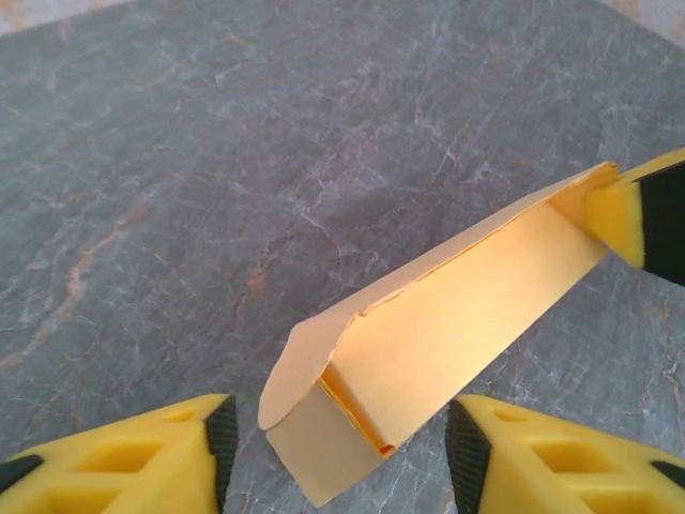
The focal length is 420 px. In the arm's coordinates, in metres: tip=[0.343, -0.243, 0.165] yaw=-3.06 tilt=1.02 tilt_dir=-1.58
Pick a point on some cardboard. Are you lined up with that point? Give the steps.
Cardboard: at (365, 369)
Going straight down, the gripper lands at: (307, 476)
Offset right in the picture: about 0.009 m
Offset up in the picture: about 0.015 m
Picture right, in the arm's axes = (cos(yaw), sin(yaw)) = (cos(-3.06), sin(-3.06)) = (-0.997, -0.082)
Picture up, in the arm's axes = (-sin(yaw), cos(yaw)) = (0.082, -0.997)
Move = offset right * picture right + offset up * picture up = 0.009 * (-0.997, -0.082) + 0.015 * (0.082, -0.997) = (-0.008, -0.016) m
Target = tip + move = (0.343, -0.243) + (-0.008, -0.016) = (0.335, -0.259) m
Length of the move = sqrt((-0.008)^2 + (-0.016)^2) = 0.018 m
Lined up (within 0.02 m)? 0.018 < 0.02, so yes
